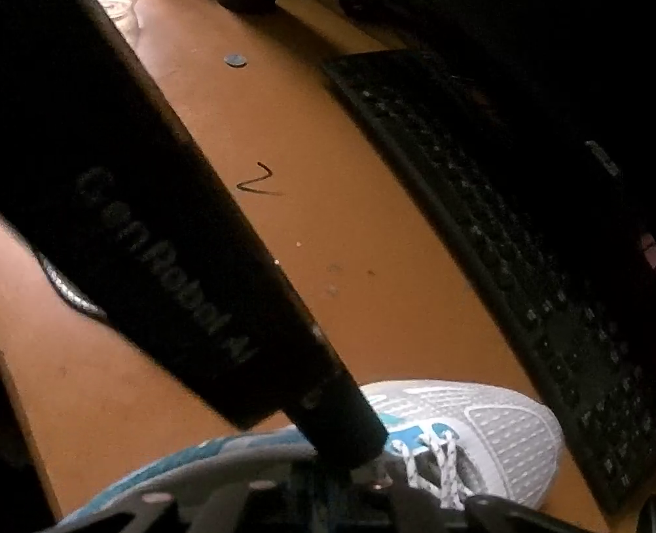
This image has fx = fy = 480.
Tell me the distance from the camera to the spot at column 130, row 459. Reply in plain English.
Approximately 21 centimeters.
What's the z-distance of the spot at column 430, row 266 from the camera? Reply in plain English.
About 33 centimeters from the camera.
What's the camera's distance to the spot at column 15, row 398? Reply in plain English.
It's about 20 centimeters away.
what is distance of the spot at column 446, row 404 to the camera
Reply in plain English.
I'd say 22 centimeters.
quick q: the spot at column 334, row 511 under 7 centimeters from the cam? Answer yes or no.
No
